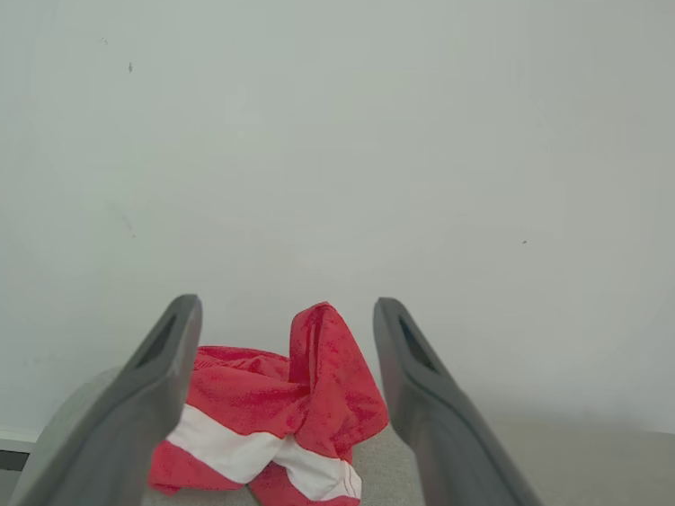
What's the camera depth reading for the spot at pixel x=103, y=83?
About 45.4 cm.

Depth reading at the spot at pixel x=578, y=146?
About 60.1 cm.

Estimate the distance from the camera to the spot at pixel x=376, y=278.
About 61.1 cm.

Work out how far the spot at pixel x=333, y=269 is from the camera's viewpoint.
About 59.2 cm.

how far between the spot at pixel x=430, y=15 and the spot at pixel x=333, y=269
About 31.1 cm.

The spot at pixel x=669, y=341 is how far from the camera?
About 76.1 cm.

